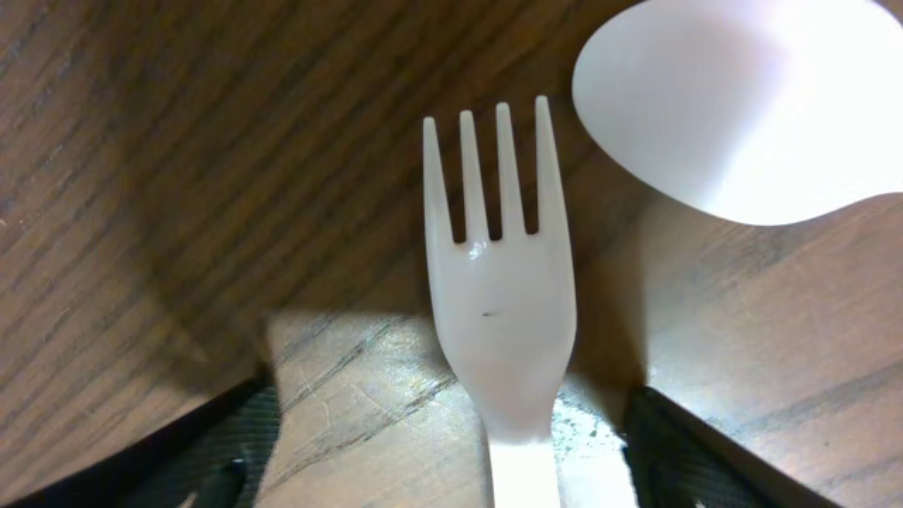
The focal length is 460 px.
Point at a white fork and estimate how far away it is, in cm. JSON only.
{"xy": [500, 281], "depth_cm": 8.5}
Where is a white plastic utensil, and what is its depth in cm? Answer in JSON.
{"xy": [738, 92], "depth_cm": 7.2}
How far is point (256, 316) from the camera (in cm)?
9.0
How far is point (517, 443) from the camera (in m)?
0.100
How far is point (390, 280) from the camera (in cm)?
8.6
